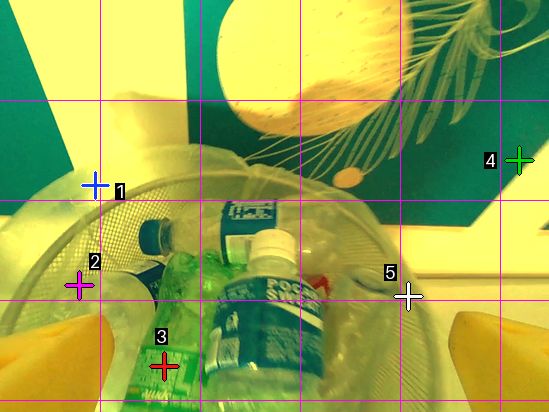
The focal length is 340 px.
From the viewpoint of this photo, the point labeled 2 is 22.1 centimeters away.
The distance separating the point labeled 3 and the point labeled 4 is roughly 45.2 centimeters.
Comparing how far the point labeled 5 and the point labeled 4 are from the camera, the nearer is the point labeled 5.
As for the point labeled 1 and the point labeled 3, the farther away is the point labeled 1.
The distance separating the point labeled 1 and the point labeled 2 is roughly 7.2 centimeters.
